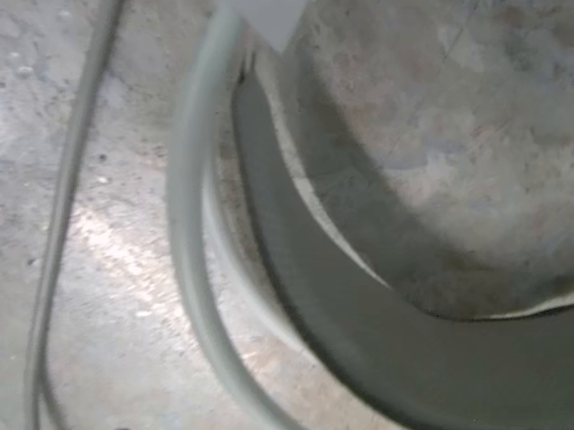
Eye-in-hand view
Input: how far away is point x=378, y=30 from the camera in this shot
1: 8.6 inches 2: 2.5 inches 3: 4.7 inches 4: 1.3 inches
Output: 3
Input: Which one is closer up, point x=86, y=83 or point x=82, y=307?
1: point x=86, y=83 2: point x=82, y=307
Output: 1
Input: Give the depth of point x=553, y=248 relative to the camera.
1: 9.5 inches 2: 5.8 inches
Output: 2
Input: Which is nearer in depth, point x=356, y=216 or point x=14, y=16?
1: point x=356, y=216 2: point x=14, y=16
Output: 2
Input: Report the depth value at point x=494, y=100.
1: 16.7 inches 2: 5.0 inches 3: 9.1 inches 4: 2.7 inches
Output: 2
